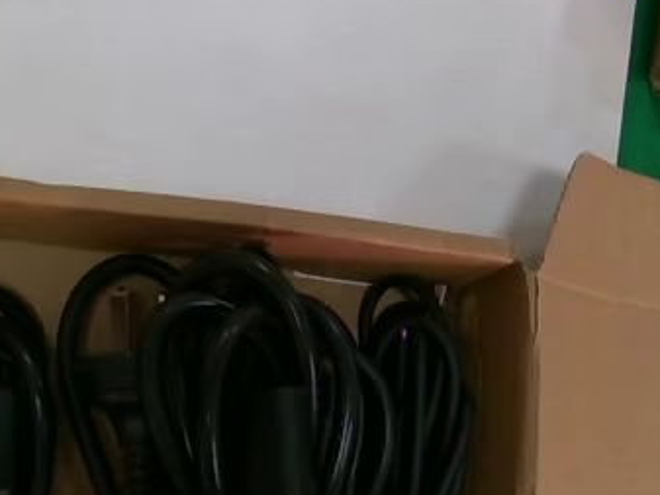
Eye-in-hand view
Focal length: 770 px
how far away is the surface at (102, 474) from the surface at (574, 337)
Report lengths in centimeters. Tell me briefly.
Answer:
Estimated: 15 cm.
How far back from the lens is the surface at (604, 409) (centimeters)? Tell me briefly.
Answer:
25 cm, roughly.
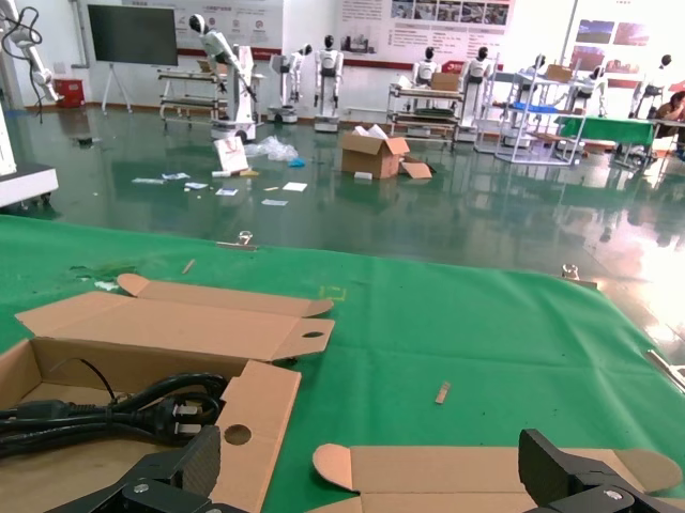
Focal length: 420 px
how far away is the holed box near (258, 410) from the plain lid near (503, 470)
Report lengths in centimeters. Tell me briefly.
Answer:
Estimated: 21 cm.
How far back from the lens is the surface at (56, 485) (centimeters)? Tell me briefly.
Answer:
31 cm, roughly.
